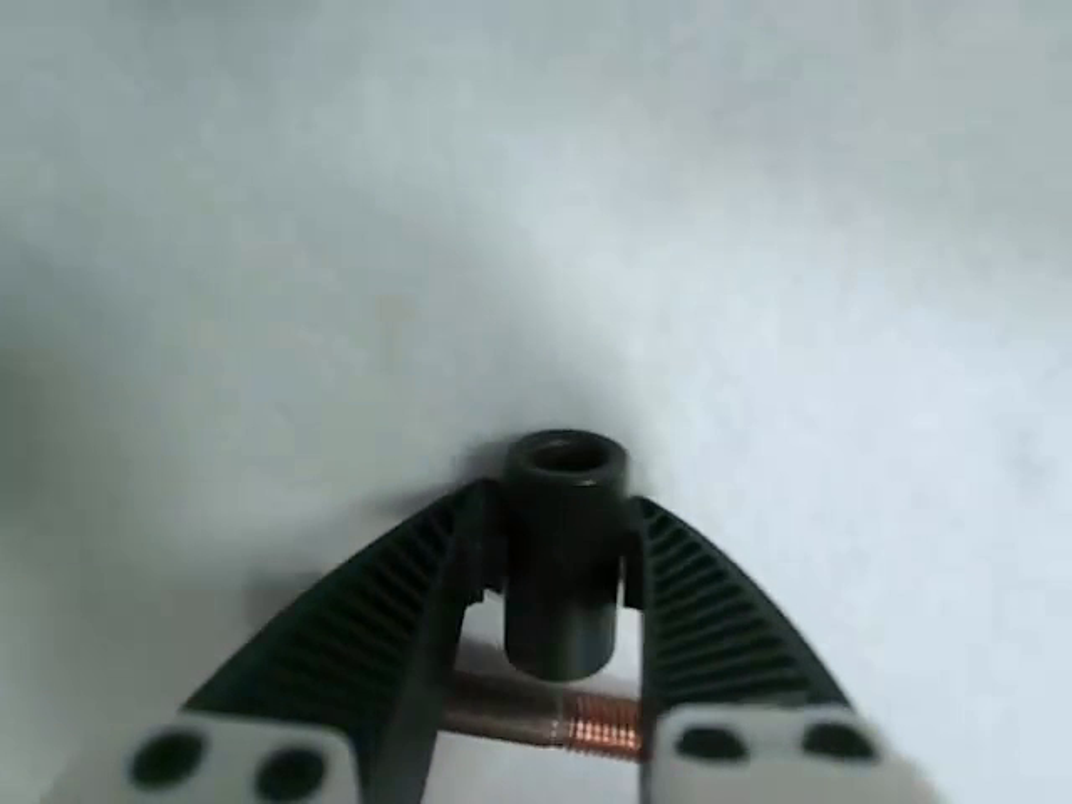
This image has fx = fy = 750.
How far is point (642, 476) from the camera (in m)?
0.138
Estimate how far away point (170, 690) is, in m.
0.155
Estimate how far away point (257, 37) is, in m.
0.111
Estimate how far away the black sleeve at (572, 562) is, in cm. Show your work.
Actual size ≈ 4.2 cm
Opposite edges: (570, 429), (574, 678)
Size in pixels = √((574 − 570)² + (678 − 429)²) = 249 px
Depth = focal length × actual size ÷ size in pixels = 750 × 4.2 ÷ 249 = 12.7 cm
